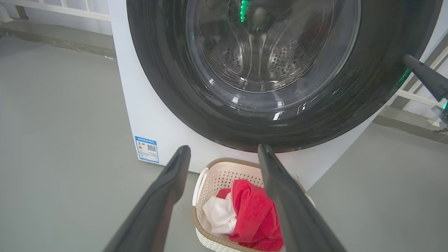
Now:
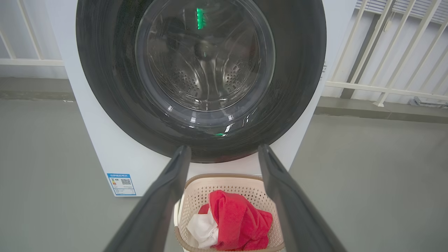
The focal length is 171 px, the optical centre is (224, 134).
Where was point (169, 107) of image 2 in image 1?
[211, 80]
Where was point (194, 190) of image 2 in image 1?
[216, 172]
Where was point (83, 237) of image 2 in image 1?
[104, 193]
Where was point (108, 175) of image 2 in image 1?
[136, 138]
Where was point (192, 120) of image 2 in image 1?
[234, 100]
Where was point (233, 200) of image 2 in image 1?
[259, 195]
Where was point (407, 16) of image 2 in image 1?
out of view
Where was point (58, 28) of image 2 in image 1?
out of view
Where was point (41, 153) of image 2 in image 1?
[77, 104]
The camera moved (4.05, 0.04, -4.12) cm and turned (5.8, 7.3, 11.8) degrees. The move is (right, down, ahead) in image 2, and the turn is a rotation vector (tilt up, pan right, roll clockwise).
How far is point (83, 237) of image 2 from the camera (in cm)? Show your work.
Same point in image 1: (104, 193)
Lens distortion: too large to triangulate
Depth by eye ~ 45.6 cm
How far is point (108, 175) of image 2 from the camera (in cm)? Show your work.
Same point in image 1: (136, 138)
Lens distortion: small
Corrected for the turn = (136, 138) rotated by (-5.8, -7.3, -11.8) degrees = (110, 178)
Disparity in y = 178 - 175 = 3 px, too small to triangulate
Depth by eye ~ 50.4 cm
